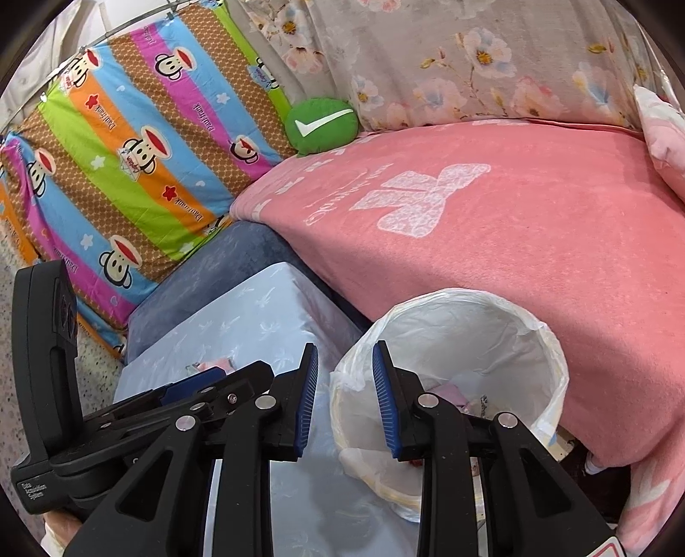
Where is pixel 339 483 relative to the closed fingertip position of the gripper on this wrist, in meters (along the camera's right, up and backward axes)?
(-0.006, -0.156, -0.081)

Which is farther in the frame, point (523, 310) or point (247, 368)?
point (523, 310)

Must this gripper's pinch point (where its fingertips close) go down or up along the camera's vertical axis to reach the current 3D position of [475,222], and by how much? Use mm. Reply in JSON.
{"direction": "up", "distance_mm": 133}

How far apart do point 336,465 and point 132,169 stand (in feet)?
3.767

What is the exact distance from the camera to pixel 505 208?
0.339 meters

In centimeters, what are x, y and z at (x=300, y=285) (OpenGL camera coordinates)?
(-8.7, 0.6, -52.4)

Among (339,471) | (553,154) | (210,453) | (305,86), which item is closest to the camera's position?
(210,453)

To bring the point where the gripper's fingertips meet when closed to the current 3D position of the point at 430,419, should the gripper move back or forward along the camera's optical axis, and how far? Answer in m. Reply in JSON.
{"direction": "back", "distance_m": 0.060}

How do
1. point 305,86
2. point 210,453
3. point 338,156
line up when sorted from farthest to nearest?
point 305,86, point 338,156, point 210,453

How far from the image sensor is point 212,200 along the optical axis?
101.0 centimetres

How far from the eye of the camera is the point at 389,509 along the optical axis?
0.185m

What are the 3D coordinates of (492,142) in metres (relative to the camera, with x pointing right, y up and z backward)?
(0.370, 0.363, -0.512)

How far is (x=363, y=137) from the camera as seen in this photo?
1.082m

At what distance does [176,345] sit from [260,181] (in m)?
0.827

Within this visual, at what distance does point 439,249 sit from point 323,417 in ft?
0.846

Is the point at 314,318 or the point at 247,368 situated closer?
the point at 247,368

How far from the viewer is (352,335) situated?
59.1 cm

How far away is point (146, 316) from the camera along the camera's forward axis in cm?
77.0

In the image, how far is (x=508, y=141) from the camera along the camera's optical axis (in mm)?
488

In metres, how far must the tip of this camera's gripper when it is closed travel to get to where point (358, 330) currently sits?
0.512

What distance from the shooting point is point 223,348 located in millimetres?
447

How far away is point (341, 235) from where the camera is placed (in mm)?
483

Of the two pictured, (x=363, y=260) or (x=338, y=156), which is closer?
(x=363, y=260)

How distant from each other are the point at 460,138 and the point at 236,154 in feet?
3.006

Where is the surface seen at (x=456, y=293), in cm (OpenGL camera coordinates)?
(13.6, -0.6, -30.3)

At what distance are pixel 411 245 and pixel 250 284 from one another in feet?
1.225

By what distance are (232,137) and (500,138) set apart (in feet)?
3.411
